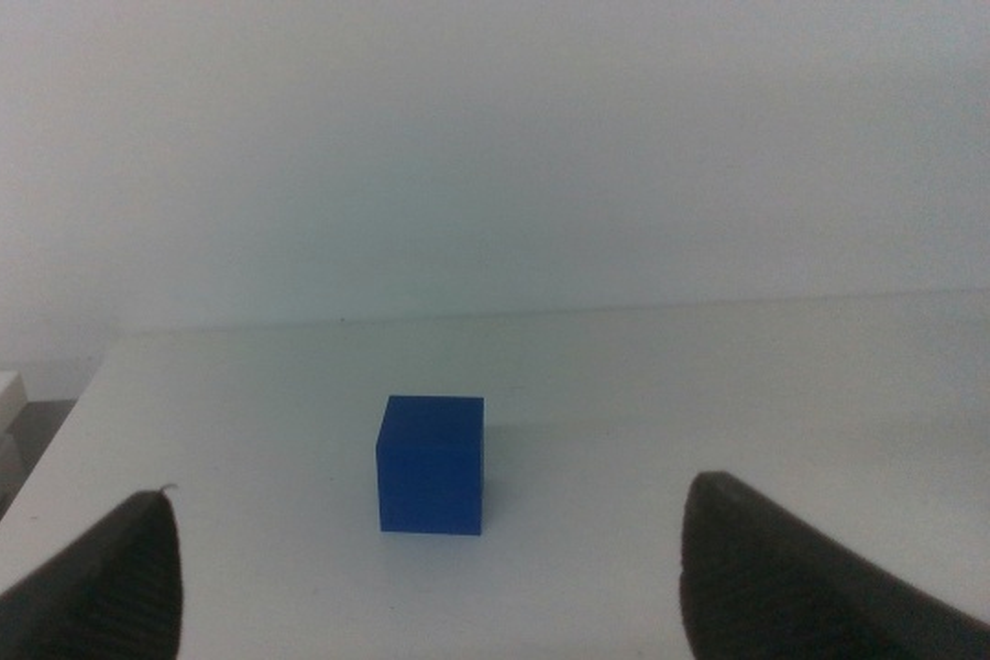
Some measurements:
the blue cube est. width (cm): 5.0
